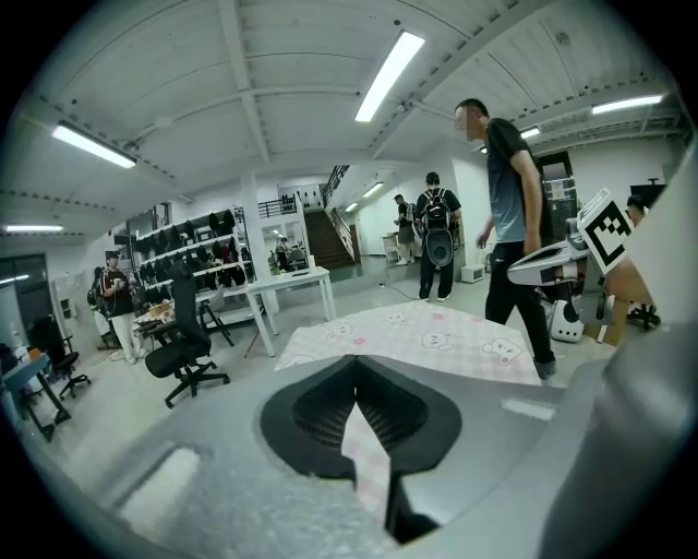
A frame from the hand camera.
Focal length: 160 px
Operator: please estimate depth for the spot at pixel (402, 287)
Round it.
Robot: 303 cm
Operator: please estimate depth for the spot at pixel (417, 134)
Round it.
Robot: 235 cm
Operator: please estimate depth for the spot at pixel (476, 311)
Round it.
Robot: 167 cm
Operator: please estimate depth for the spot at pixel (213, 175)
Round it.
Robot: 211 cm
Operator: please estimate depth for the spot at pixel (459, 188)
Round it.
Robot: 254 cm
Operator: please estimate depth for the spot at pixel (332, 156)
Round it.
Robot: 270 cm
